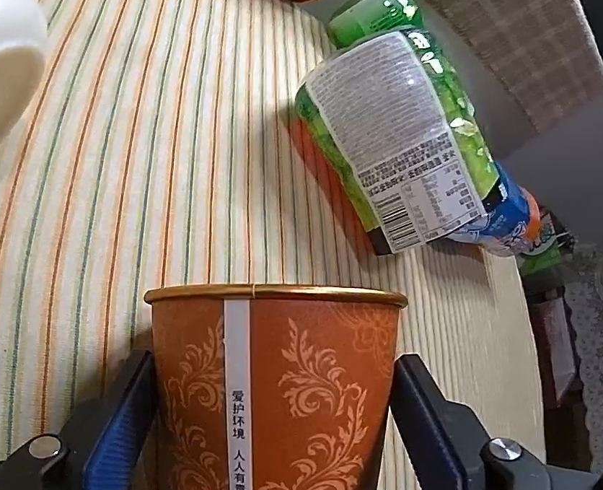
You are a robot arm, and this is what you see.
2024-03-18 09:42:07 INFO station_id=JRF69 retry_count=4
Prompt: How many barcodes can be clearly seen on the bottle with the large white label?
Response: One

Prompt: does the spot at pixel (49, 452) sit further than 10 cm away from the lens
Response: no

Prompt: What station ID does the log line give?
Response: The station ID in the log line is JRF69.

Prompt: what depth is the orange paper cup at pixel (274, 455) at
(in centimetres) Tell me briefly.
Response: 8.7 cm from the camera.

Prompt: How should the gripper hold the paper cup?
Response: Grip it gently on both sides and keep it upright so the thin wall isn't crushed.

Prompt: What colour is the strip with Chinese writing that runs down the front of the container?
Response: White or light grey

